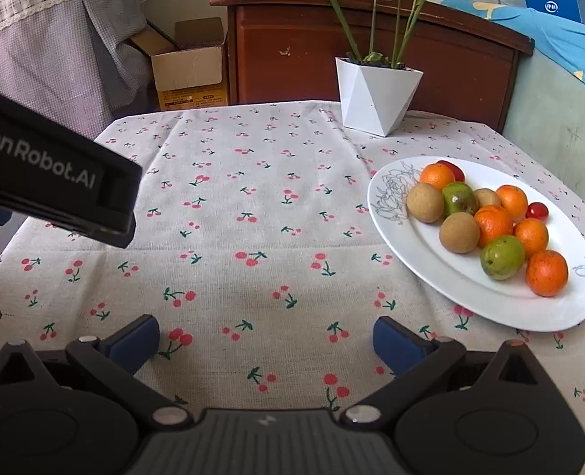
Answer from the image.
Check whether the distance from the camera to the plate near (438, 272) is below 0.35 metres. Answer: yes
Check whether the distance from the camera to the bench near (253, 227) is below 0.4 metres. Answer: yes
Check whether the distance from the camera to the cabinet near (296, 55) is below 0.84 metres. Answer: yes
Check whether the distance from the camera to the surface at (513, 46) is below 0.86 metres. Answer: yes
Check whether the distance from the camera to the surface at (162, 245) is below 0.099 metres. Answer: no
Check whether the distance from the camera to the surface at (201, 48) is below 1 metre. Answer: yes
